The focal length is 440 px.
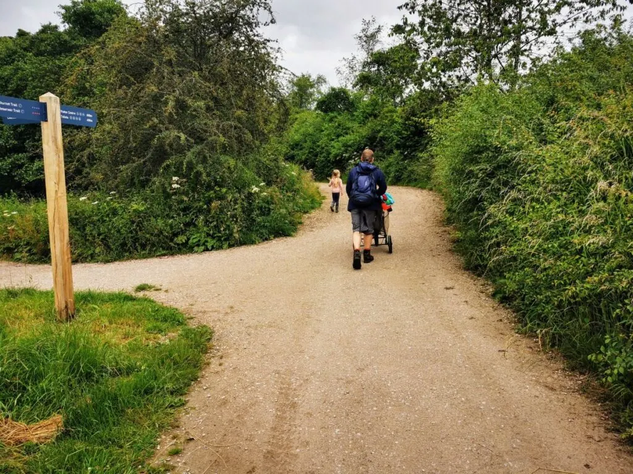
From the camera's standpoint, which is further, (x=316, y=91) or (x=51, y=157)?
(x=316, y=91)

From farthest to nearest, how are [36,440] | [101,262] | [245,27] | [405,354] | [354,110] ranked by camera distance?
[354,110] > [245,27] > [101,262] > [405,354] > [36,440]

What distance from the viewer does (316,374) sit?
405 centimetres

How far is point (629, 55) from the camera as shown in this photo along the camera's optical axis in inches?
308

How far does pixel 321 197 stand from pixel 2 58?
894 inches

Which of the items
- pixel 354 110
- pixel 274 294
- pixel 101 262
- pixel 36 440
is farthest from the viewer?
pixel 354 110

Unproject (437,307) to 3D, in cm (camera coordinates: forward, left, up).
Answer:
(572, -156, -91)

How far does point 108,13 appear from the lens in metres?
26.5

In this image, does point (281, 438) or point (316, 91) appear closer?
point (281, 438)

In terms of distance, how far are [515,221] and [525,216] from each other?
0.31 meters

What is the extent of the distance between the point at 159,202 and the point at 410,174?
1566 centimetres

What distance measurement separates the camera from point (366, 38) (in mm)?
36906

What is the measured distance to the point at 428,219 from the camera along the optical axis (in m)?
12.5

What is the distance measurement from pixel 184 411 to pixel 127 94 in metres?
10.4

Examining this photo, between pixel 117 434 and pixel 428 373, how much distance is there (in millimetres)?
2573

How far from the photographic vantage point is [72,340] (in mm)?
3969

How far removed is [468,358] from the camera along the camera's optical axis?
4281 mm

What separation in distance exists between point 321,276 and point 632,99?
4.81 m

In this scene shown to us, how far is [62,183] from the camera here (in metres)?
4.87

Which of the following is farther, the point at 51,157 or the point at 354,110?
the point at 354,110

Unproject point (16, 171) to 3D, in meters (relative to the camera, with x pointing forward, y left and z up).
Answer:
(21.95, 14.87, 3.27)

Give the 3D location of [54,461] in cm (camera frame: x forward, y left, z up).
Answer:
(275, 163, -140)

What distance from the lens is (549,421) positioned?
3.24 metres
